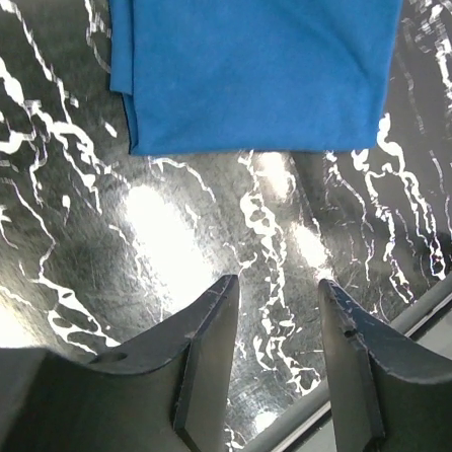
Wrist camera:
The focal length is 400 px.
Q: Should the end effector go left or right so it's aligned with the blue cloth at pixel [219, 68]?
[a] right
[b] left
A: b
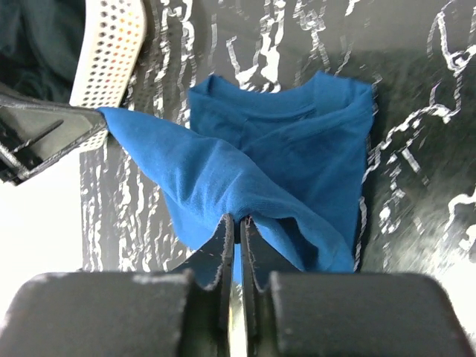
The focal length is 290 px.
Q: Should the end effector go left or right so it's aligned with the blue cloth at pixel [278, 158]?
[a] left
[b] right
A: b
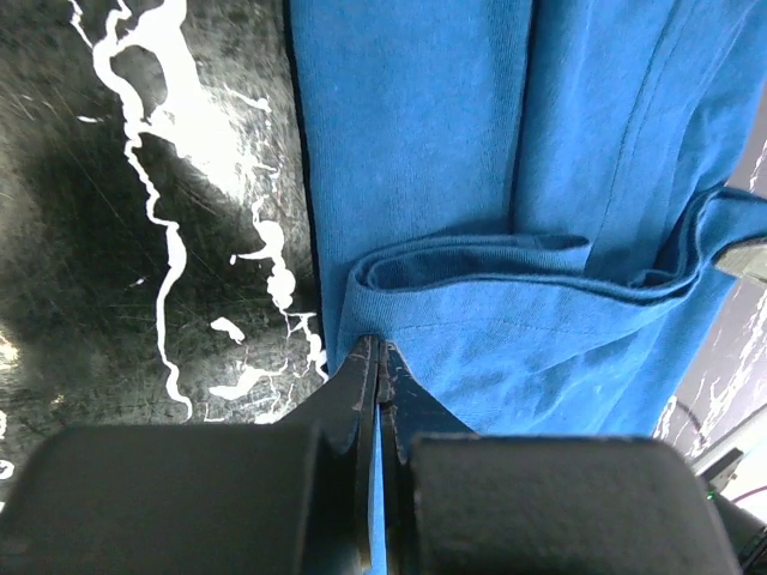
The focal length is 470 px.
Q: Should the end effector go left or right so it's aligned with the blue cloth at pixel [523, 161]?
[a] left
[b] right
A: b
